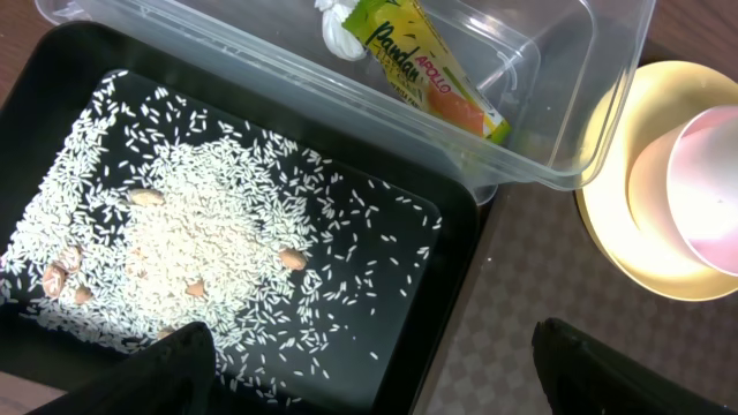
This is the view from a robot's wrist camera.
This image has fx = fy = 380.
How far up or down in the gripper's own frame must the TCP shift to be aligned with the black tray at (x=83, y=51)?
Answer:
The TCP, moving up or down in the gripper frame to center on the black tray at (x=83, y=51), needs to go 2.3 inches up.
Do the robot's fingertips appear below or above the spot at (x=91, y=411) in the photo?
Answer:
In the photo, the robot's fingertips are above the spot at (x=91, y=411).
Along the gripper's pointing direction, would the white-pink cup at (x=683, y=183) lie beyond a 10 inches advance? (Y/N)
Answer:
N.
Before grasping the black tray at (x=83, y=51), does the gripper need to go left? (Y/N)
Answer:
Y.
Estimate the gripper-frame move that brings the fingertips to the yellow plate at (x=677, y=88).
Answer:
The fingertips will meet the yellow plate at (x=677, y=88) after a gripper-frame move of 10.0 inches right, 1.0 inches up and 9.8 inches forward.
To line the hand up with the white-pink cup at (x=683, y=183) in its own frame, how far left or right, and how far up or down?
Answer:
To center the white-pink cup at (x=683, y=183) on the tool axis, the gripper moves 9.5 inches right and 1.5 inches down.
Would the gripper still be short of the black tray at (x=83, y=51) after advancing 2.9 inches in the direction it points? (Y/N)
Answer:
Y.
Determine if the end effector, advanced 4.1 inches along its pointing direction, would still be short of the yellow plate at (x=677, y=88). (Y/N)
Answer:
Y.
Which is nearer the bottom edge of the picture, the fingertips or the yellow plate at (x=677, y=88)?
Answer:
The fingertips are nearer the bottom of the picture than the yellow plate at (x=677, y=88).
